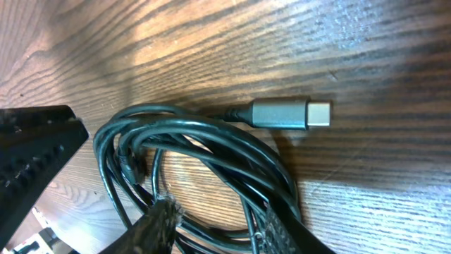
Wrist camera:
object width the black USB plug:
11 millimetres
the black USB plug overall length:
44 millimetres
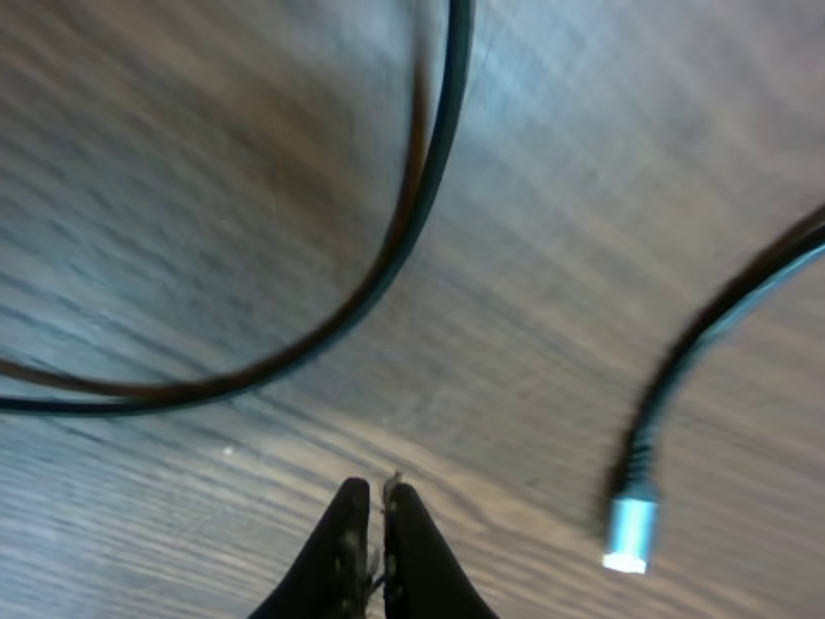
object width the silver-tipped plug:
12 millimetres
